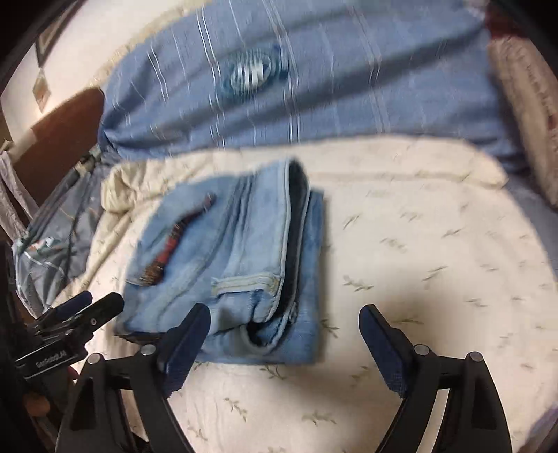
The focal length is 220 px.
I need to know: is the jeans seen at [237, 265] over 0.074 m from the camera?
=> yes
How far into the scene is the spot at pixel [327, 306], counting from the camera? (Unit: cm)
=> 17.0
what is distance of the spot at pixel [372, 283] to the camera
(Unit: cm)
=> 17.0
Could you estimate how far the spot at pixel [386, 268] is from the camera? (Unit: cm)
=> 17.4
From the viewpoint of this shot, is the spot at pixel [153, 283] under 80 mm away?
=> no
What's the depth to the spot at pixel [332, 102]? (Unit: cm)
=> 31.4
